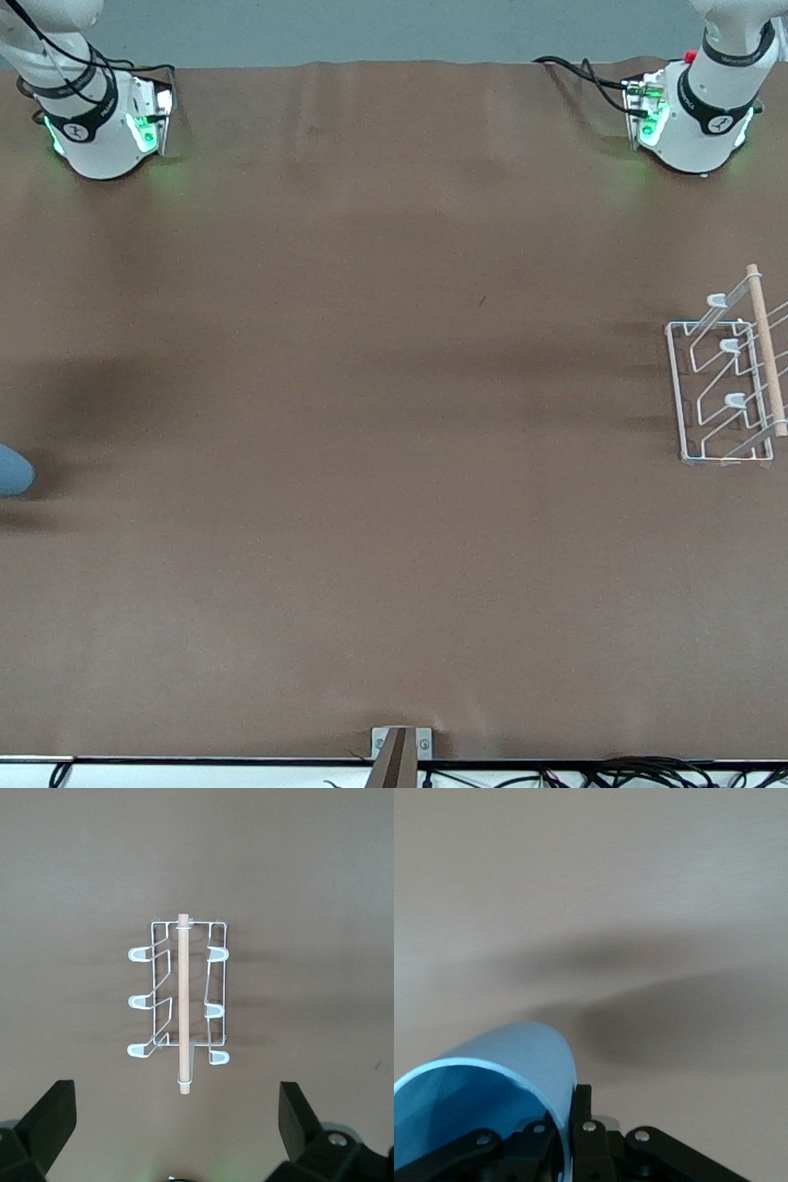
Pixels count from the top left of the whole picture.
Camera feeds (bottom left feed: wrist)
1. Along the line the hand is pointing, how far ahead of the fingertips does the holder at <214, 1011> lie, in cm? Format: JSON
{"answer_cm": 31.5}
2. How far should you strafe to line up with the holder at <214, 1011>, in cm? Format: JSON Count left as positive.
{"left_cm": -3.1}
